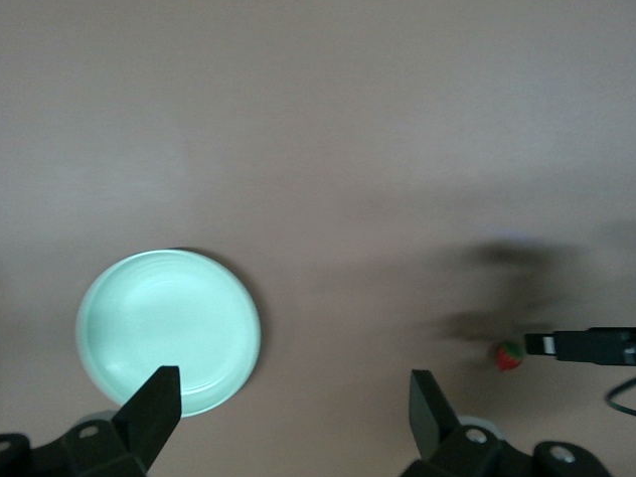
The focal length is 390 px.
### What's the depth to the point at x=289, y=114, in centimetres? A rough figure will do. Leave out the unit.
44

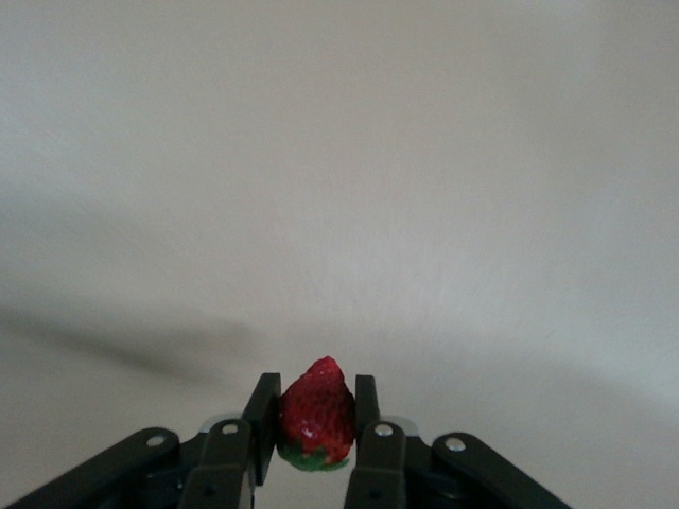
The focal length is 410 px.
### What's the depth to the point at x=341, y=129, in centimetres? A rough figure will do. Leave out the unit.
26

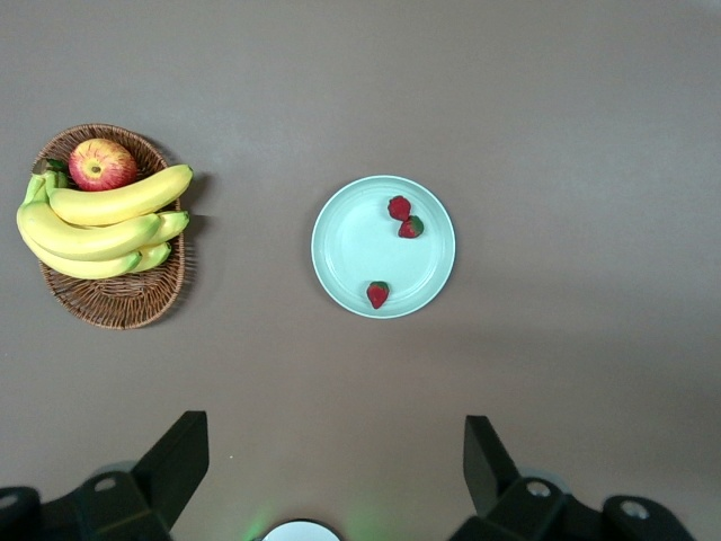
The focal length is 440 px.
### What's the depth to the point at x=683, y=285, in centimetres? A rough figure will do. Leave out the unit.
64

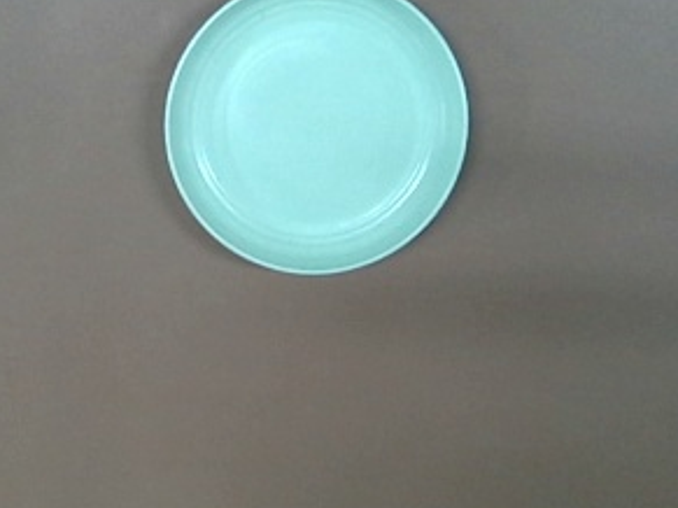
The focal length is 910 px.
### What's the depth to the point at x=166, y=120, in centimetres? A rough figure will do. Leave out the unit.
59

